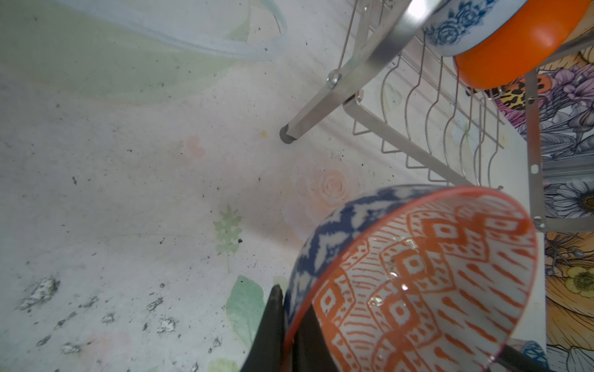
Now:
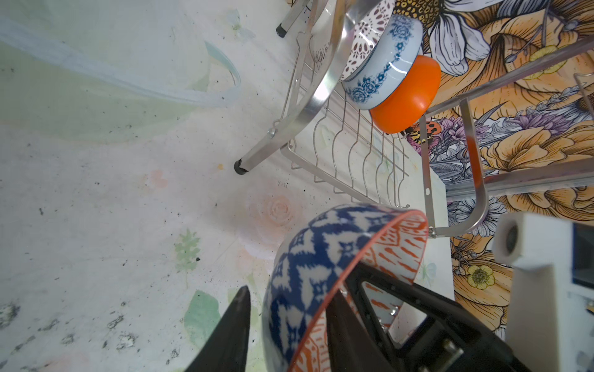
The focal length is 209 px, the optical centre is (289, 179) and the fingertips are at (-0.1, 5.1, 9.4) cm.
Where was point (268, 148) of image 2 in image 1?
[327, 103]
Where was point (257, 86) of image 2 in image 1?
[306, 34]
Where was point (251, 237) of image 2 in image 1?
[299, 218]
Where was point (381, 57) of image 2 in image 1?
out of view
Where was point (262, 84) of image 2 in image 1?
[312, 31]
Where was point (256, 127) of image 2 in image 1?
[305, 86]
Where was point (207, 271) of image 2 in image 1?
[250, 254]
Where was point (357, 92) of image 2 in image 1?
[445, 29]
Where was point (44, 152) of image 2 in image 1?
[73, 114]
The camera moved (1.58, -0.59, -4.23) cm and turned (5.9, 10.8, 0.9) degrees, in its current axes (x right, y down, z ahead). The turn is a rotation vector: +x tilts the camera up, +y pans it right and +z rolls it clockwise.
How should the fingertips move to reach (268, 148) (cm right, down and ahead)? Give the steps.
Match in image 1: (327, 103)
Lens distortion: small, but non-square pixels can throw off triangulation
Depth by eye ≈ 18.5 cm
Right of the camera ≈ -1.8 cm
Down from the camera ≈ -2.6 cm
From the fingertips = (right, down, depth) − fingertips = (-1.8, -2.6, 18.5) − (-0.1, 5.1, 9.4) = (-1.7, -7.7, 9.1) cm
Would the fingertips close on that exact spot? no
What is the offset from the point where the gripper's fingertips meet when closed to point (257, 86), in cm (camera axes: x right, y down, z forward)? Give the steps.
Match in image 1: (306, 34)
Lens distortion: small
With the camera's turn undone = (306, 34) rotated by (-5.9, -10.8, -0.9) degrees = (265, 64)
Parallax in y = 64 − 86 = -22 px
Pixels from centre = 64 − 179 = -115 px
Depth = (focal length × move down − pixels from centre × move ahead) / parallax = (209 × (-0.59) − (-115) × (-4.23)) / (-22) = (-123.31 − 486.45) / (-22) = -609.76 / (-22) = 27.7 cm
Right of the camera ≈ -4.3 cm
Down from the camera ≈ -11.5 cm
From the fingertips = (right, down, depth) − fingertips = (-4.3, -11.5, 27.7) − (-0.1, 5.1, 9.4) = (-4.2, -16.6, 18.3) cm
Would the fingertips close on that exact spot? no
